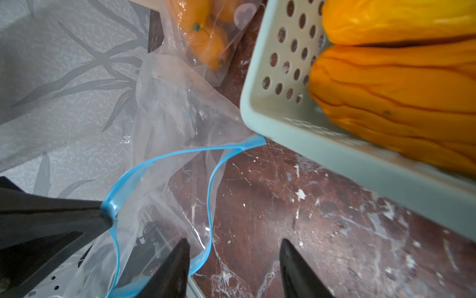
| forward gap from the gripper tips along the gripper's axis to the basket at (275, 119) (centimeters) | 3 |
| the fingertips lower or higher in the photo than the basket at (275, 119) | lower |
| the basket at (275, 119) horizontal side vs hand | right |
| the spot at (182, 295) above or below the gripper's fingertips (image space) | below |
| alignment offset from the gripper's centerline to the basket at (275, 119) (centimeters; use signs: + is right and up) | (2, 6) |
